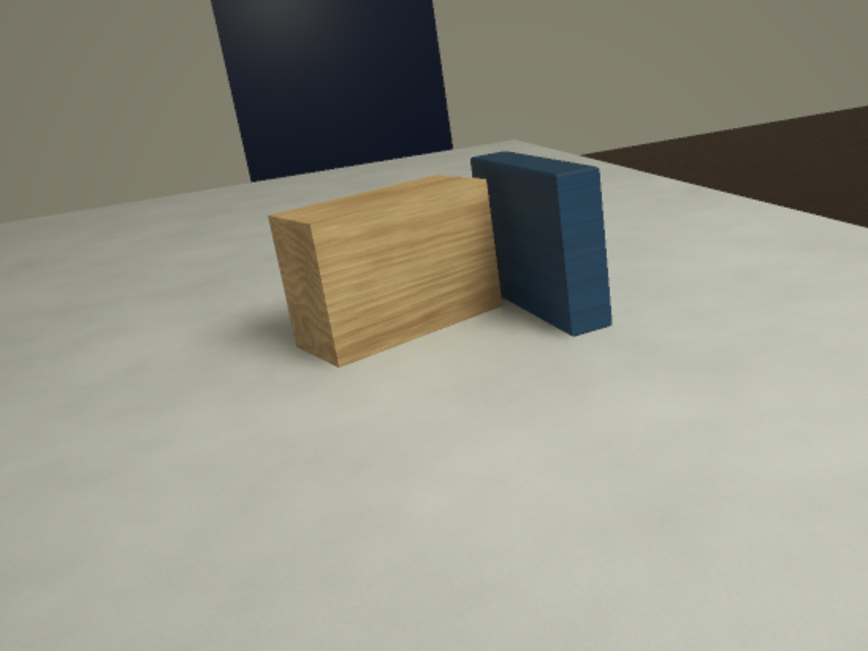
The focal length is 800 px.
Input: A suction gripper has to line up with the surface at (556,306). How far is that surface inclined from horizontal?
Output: 90°
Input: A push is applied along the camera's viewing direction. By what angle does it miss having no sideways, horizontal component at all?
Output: 71°
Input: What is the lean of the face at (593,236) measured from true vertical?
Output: 0°
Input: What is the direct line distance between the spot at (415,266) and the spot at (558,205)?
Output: 6 centimetres
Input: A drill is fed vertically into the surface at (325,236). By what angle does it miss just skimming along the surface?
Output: 0°
